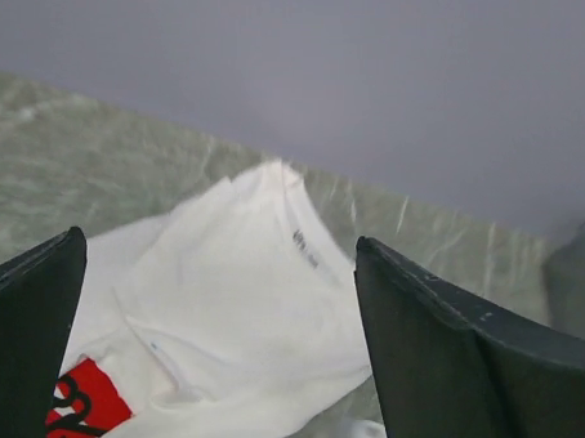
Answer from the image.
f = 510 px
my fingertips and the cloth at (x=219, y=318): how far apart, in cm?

38.8 cm

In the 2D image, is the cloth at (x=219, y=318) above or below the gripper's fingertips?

below

